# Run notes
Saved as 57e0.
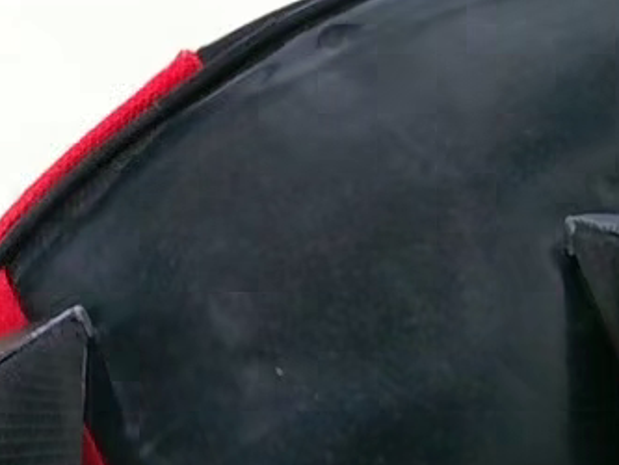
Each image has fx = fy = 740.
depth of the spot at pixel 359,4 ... 0.12 m
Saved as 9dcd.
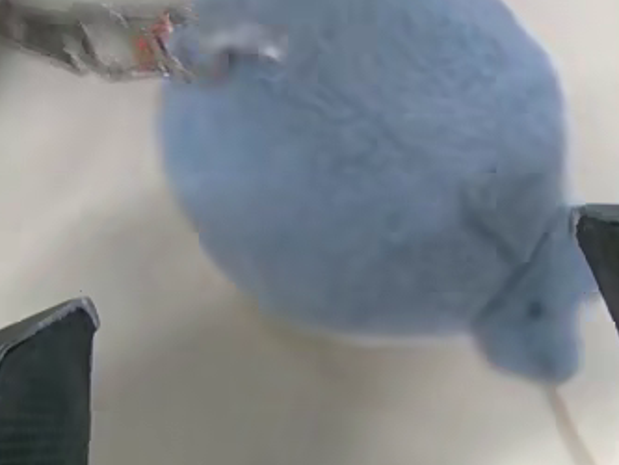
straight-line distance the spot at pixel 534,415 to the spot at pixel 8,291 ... 0.13 m
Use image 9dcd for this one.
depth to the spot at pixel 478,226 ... 0.13 m
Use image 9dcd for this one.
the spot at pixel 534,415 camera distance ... 0.19 m
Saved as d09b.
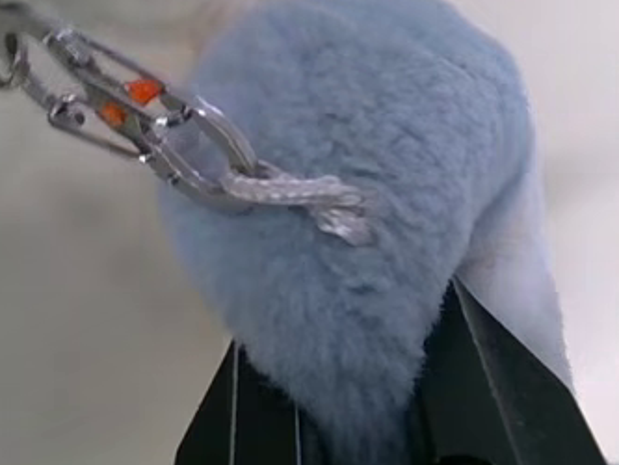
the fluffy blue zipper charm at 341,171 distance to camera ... 0.07 m
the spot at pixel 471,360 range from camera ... 0.07 m
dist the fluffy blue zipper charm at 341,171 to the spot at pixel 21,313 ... 0.05 m
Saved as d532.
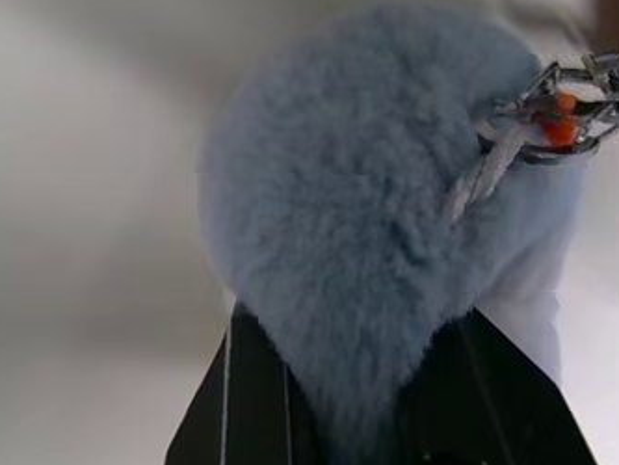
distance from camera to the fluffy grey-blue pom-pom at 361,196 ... 0.07 m
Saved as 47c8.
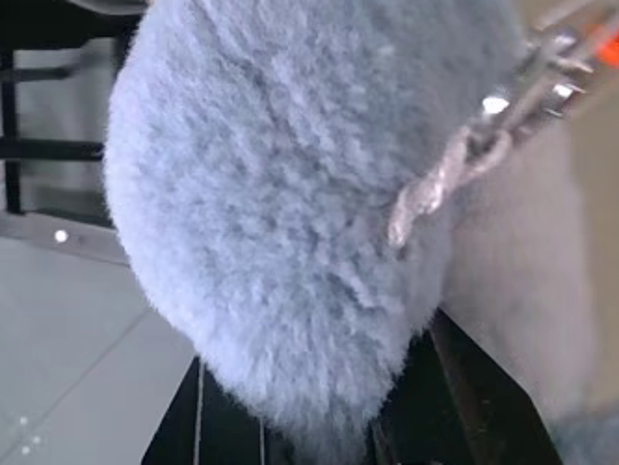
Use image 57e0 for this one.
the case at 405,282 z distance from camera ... 0.10 m
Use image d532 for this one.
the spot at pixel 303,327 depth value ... 0.07 m
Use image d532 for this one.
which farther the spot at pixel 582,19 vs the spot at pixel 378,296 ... the spot at pixel 582,19
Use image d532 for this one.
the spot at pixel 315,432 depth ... 0.07 m
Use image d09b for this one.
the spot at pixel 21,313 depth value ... 0.10 m
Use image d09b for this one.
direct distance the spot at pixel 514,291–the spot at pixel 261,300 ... 0.03 m
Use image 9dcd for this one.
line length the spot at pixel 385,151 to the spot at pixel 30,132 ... 0.08 m
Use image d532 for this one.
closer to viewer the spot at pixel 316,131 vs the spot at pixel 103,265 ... the spot at pixel 316,131
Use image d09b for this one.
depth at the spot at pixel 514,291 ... 0.09 m
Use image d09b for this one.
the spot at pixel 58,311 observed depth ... 0.10 m
